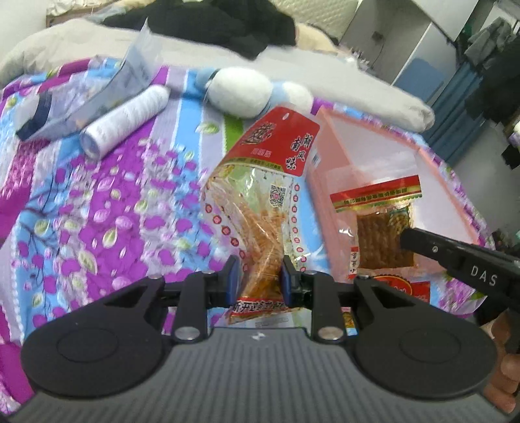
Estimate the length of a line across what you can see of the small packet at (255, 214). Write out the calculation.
True size ≈ 5.7 cm
Edges: (203, 205), (288, 220)
Size in the image = √((288 - 203)² + (220 - 205)²) = 86 px
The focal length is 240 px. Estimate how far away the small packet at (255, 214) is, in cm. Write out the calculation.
Depth = focal length × true size / size in the image = 240 × 5.7 / 86 = 15.9 cm
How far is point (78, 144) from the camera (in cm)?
31.7
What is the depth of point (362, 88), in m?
0.81
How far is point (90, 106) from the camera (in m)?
0.29
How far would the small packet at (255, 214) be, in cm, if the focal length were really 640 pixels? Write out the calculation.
Depth = focal length × true size / size in the image = 640 × 5.7 / 86 = 42.4 cm
